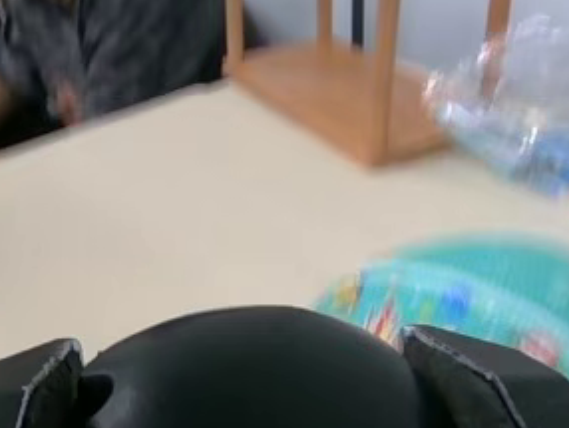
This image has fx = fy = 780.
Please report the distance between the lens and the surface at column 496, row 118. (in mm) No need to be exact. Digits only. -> 717
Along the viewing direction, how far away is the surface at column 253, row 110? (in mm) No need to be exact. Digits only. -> 865
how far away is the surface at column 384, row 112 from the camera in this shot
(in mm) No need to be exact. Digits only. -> 712
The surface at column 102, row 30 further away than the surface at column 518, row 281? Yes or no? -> Yes
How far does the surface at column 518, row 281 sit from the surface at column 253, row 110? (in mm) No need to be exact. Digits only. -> 627
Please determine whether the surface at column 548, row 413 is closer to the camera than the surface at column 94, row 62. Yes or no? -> Yes
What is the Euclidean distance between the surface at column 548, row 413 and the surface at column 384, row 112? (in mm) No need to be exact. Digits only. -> 650
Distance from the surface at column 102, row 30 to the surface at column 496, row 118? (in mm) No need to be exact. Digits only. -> 615
